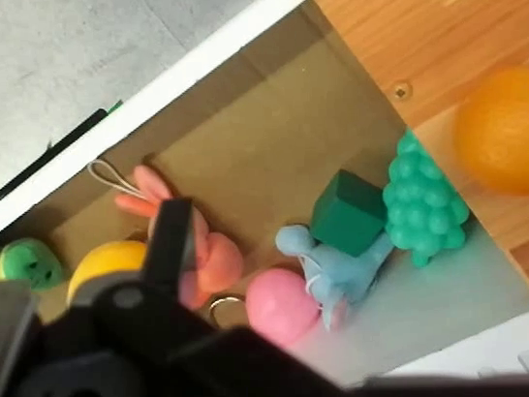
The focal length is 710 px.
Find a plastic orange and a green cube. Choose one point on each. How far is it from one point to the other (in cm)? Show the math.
Plastic orange: at (522, 116), depth: about 21.5 cm
Green cube: at (350, 211), depth: about 35.3 cm
Gap across the image: about 5.6 cm
Depth gap = 35.3 - 21.5 = 13.8 cm
Total distance = sqrt(gap across the image^2 + depth gap^2) = sqrt(5.6^2 + 13.8^2) = 14.9 cm
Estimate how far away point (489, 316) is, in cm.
29.4
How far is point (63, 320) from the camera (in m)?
0.115
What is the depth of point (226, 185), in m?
0.399
